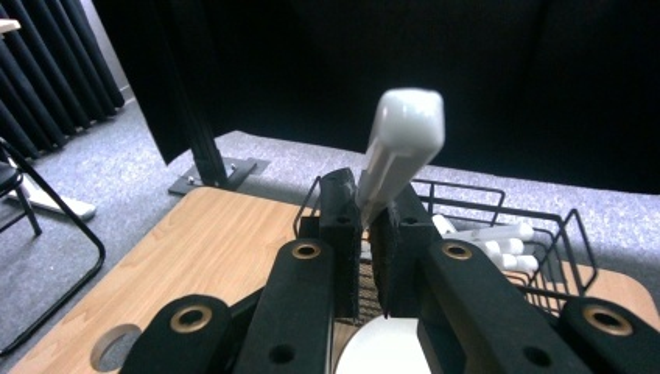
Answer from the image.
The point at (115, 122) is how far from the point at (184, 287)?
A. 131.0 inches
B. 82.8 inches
B
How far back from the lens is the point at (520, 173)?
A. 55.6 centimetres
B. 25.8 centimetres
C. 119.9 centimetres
C
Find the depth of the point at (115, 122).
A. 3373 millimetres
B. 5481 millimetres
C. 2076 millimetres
C
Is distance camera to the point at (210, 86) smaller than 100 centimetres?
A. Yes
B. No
B
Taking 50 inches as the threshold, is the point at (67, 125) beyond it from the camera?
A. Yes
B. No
A
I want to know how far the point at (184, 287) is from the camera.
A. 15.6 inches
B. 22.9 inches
A
